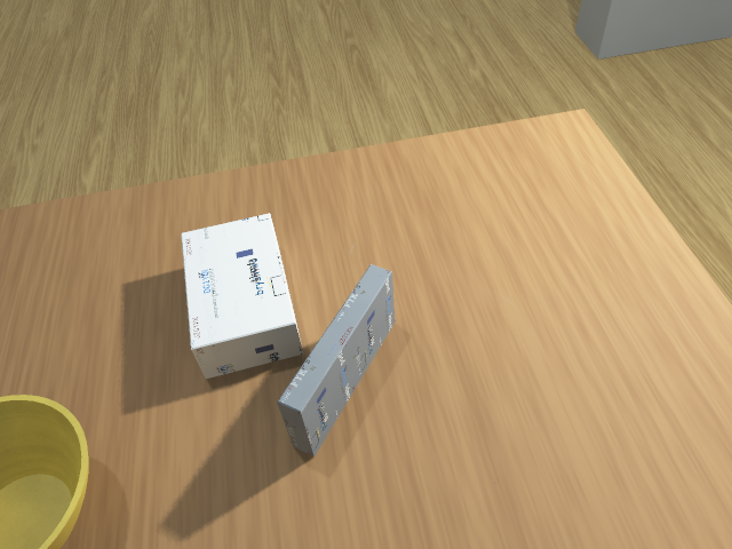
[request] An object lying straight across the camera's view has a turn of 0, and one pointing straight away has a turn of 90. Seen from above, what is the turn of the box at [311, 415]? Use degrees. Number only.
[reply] 62
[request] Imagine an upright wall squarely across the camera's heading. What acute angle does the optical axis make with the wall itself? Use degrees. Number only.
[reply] 41
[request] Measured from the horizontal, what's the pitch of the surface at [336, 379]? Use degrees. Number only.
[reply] 90
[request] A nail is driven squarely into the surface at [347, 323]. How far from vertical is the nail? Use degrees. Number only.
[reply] 0
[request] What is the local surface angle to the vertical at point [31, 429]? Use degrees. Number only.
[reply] 27
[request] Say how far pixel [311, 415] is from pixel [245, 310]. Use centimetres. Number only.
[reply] 9
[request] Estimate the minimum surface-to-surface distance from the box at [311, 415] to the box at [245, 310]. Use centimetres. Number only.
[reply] 3
